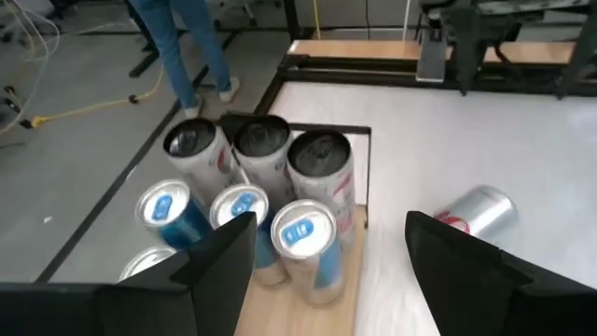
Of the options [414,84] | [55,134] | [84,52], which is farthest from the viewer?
[84,52]

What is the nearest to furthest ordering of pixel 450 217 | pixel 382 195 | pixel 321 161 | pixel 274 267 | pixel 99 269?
pixel 321 161 < pixel 274 267 < pixel 450 217 < pixel 382 195 < pixel 99 269

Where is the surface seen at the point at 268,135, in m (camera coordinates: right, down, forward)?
(-0.030, -0.032, 0.278)

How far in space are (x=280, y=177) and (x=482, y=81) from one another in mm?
482

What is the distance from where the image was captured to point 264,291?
13.59 inches

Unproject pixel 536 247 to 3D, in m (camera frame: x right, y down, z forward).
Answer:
(0.295, 0.096, 0.373)

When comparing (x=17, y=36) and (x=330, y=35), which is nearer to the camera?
(x=330, y=35)

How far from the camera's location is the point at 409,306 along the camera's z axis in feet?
1.16

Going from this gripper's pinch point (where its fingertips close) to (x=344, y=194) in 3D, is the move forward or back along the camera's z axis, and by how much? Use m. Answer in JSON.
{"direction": "forward", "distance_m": 0.158}

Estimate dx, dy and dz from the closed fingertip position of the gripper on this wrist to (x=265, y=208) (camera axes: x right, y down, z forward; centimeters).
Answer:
(-4.0, 1.3, 14.6)

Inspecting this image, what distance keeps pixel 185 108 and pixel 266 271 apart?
1.84 m

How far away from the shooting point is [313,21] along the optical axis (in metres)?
2.46

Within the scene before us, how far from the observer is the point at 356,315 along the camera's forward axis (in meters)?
0.36

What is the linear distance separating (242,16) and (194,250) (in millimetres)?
3287

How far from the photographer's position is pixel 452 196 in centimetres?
43.7

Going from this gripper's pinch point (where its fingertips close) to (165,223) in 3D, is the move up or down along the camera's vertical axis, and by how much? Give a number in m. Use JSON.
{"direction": "down", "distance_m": 0.027}

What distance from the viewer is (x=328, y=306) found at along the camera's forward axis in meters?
0.33

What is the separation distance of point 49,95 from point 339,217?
3.11m

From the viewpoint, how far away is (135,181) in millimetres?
1691

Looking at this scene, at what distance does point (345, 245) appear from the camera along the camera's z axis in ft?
1.11

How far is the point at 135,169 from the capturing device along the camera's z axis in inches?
69.18

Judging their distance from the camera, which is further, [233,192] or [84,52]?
[84,52]

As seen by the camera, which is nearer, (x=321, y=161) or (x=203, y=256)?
(x=203, y=256)

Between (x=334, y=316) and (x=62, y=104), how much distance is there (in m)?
2.88

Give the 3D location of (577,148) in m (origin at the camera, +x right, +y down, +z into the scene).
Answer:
(0.420, -0.033, 0.453)

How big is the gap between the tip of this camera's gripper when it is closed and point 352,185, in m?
0.17

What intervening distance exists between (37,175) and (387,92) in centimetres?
219.8
